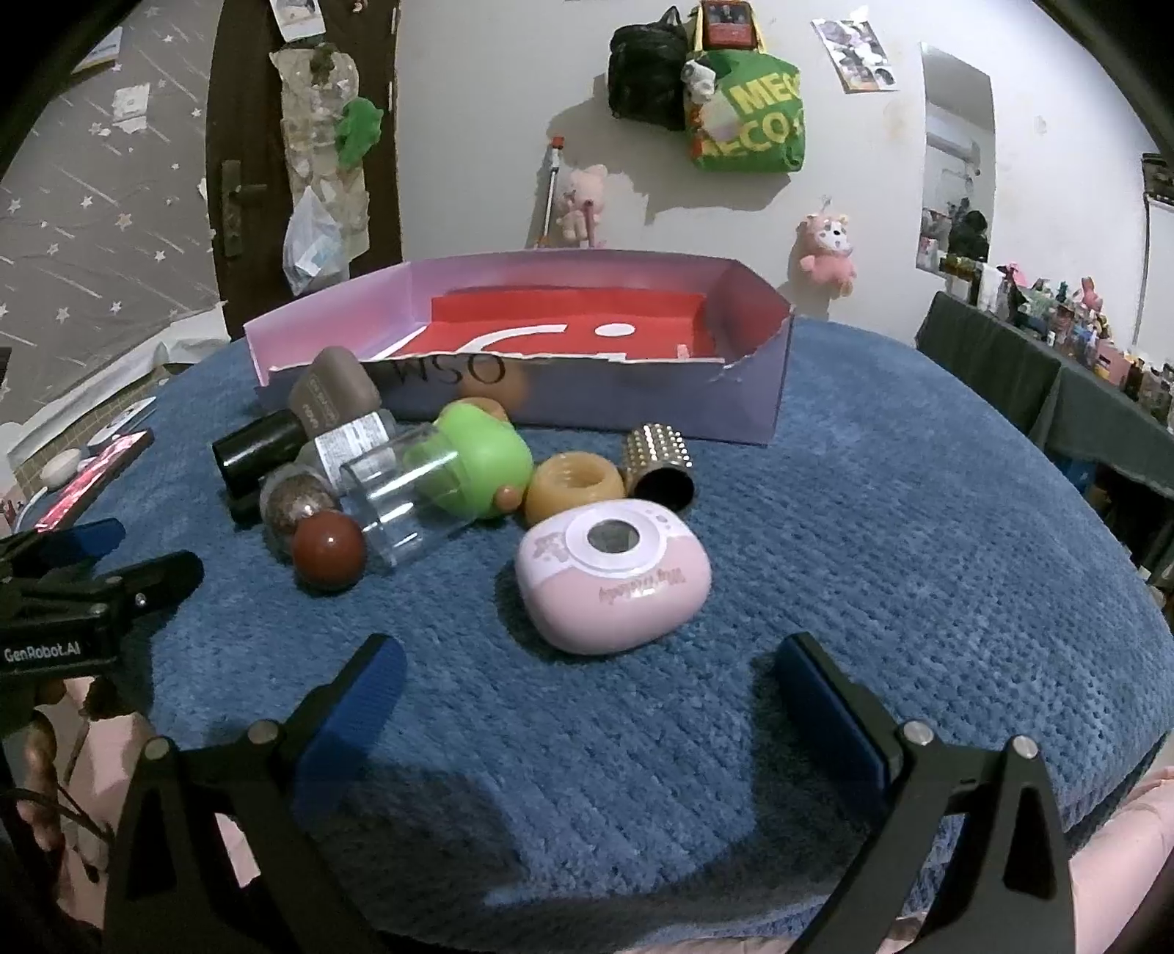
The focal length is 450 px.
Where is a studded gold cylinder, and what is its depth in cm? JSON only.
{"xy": [654, 465], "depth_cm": 14.7}
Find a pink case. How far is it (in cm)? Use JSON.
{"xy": [593, 601], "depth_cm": 10.5}
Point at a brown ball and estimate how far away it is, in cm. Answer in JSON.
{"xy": [328, 541], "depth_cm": 12.3}
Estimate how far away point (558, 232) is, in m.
1.184
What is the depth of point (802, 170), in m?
0.933
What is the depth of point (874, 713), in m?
0.067
